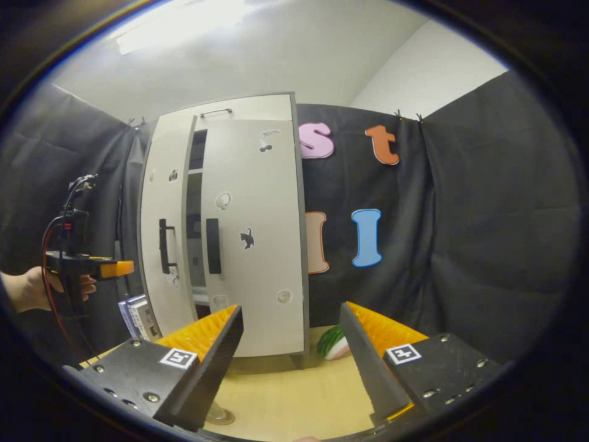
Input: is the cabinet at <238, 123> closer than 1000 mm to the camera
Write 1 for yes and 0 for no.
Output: 1
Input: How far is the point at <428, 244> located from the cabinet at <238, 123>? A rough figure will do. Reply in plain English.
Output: Straight-line distance, the point at <428, 244> to the cabinet at <238, 123>: 1116 mm.
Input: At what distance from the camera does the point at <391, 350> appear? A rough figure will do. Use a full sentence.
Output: The point at <391, 350> is at a depth of 67 mm.
